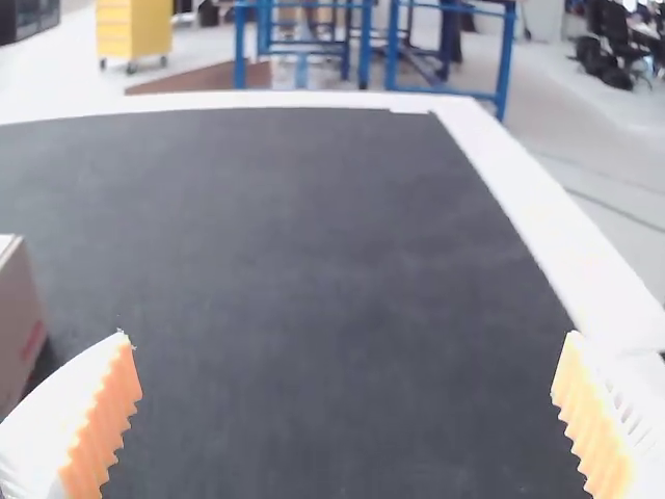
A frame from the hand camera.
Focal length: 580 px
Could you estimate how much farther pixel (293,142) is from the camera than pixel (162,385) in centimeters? 41.7 cm
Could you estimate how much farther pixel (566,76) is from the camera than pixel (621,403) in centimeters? 509.7 cm
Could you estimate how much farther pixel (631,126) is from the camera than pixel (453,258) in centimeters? 352.2 cm
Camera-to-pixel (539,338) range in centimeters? 42.2 cm
